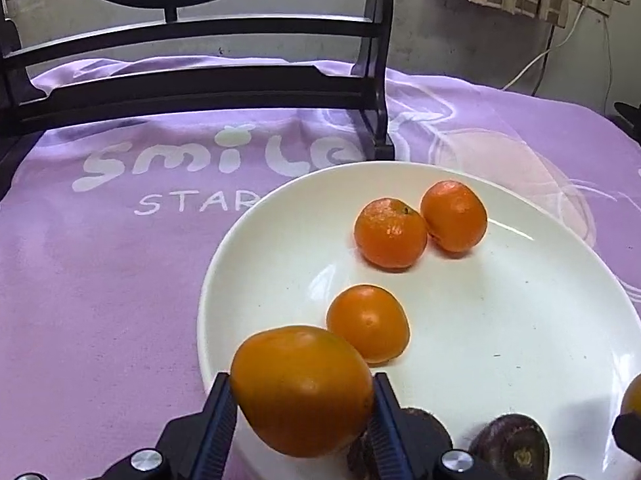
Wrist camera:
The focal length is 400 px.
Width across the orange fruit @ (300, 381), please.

It's about 0.036 m across.

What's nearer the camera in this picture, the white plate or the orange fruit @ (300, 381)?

That's the orange fruit.

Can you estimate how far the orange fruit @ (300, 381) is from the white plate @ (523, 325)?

It's about 0.177 m.

